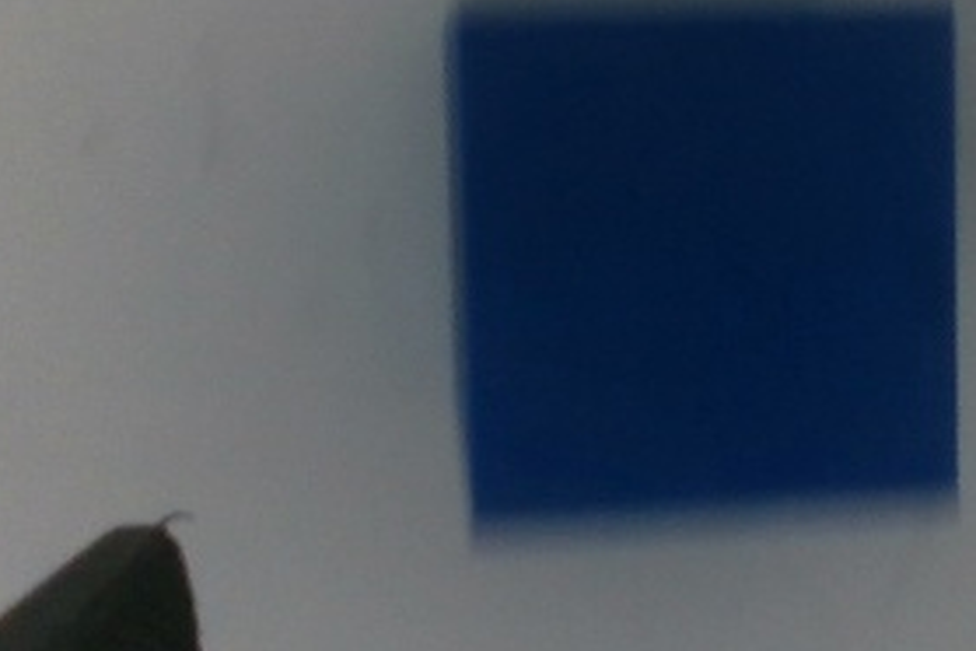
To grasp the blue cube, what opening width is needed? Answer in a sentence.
For the blue cube, the width is 5.2 cm.
